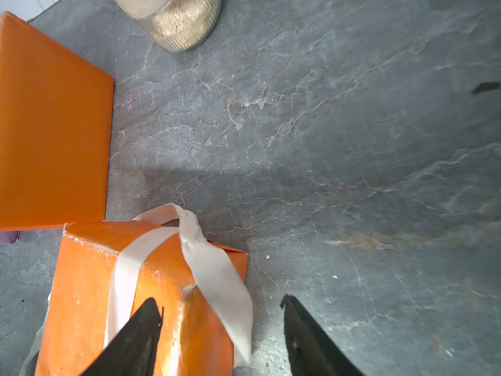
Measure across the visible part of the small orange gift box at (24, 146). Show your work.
Real size ≈ 17.5 cm
Opposite edges: (16, 229), (36, 29)
Size in pixels = sqrt((36 - 16)^2 + (229 - 29)^2) = 201 px
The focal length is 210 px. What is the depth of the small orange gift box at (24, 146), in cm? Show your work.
Distance from the camera = focal length * real size / size in pixels = 210 * 17.5 / 201 = 18.3 cm
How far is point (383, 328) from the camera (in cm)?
13.0
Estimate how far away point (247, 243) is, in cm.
17.4
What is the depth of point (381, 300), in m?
0.131
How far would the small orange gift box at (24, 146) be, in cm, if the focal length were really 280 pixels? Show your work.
Distance from the camera = focal length * real size / size in pixels = 280 * 17.5 / 201 = 24.4 cm
